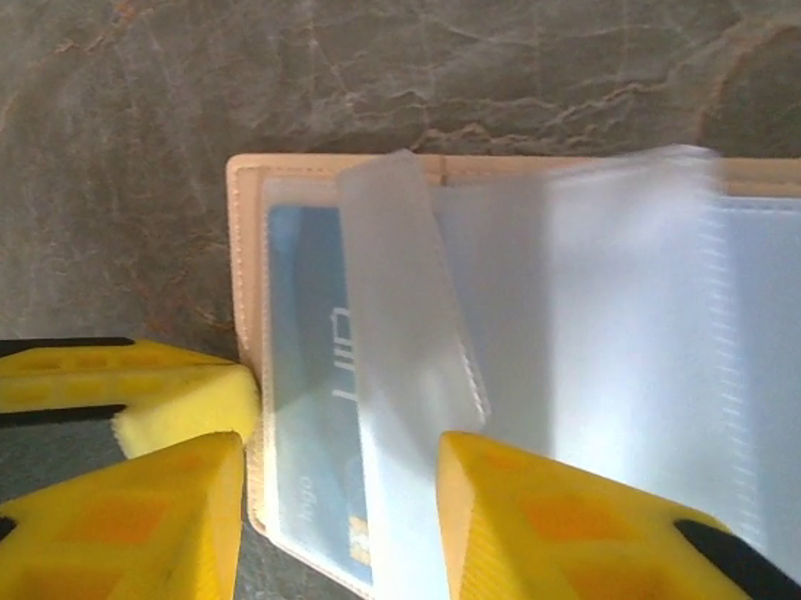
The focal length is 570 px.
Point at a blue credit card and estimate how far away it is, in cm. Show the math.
Position in the image: (315, 428)
Edge pixels: (297, 206), (326, 568)
Size in pixels = √((326 − 297)² + (568 − 206)²) = 363 px
Physical size ≈ 8.9 cm
Depth = focal length × physical size / size in pixels = 570 × 8.9 / 363 = 14.0 cm
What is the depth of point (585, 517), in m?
0.07
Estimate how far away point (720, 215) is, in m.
0.08
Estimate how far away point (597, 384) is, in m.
0.09
